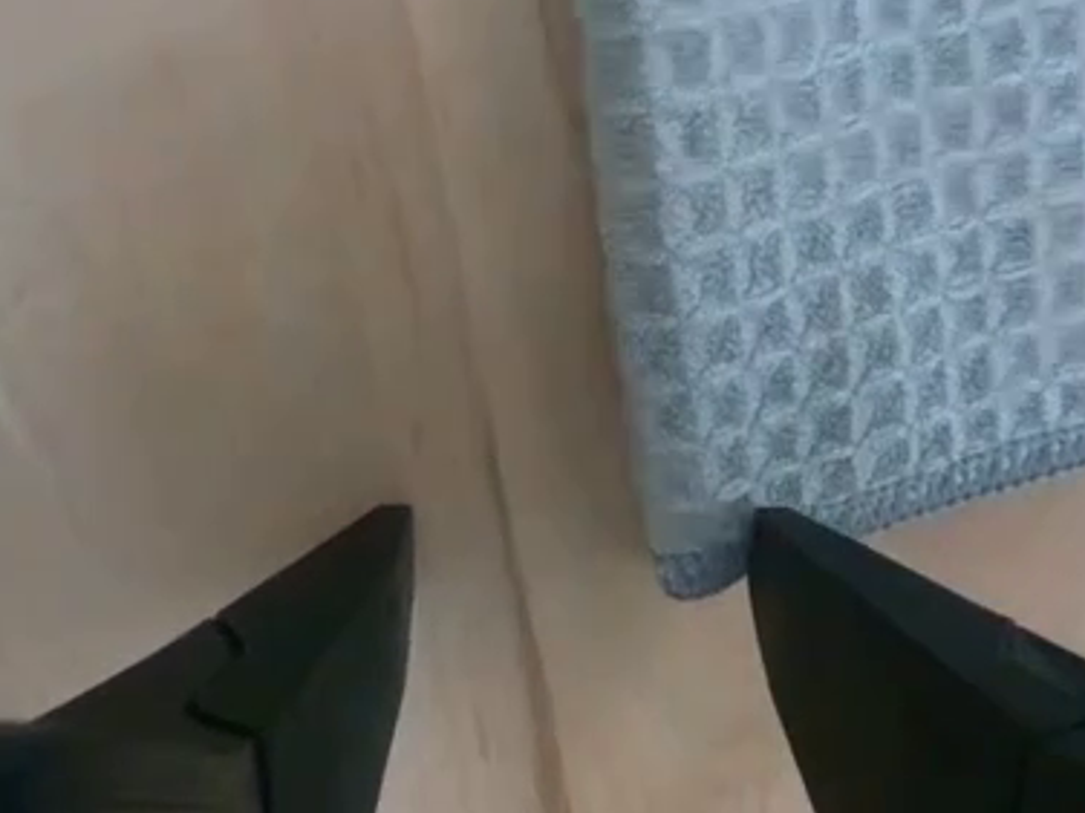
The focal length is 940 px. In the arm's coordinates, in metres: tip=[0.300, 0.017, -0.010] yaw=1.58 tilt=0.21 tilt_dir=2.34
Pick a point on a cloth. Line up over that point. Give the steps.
Cloth: at (1020, 99)
Where the gripper would land: (599, 519)
Gap right in the image ~ 0.047 m
Gap up in the image ~ 0.051 m
Image right, in the arm's axes = (cos(yaw), sin(yaw)) = (cos(1.58), sin(1.58)) = (-0.009, 1.000)
Image up, in the arm's axes = (-sin(yaw), cos(yaw)) = (-1.000, -0.009)
Move = gap right * image right + gap up * image up = 0.047 * (-0.009, 1.000) + 0.051 * (-1.000, -0.009) = (-0.051, 0.047) m
Goal = tip + move = (0.300, 0.017) + (-0.051, 0.047) = (0.249, 0.064) m
Distance to move = sqrt((-0.051)**2 + 0.047**2) = 0.069 m
Lined up already (within 0.02 m)? 0.069 >= 0.02, so no
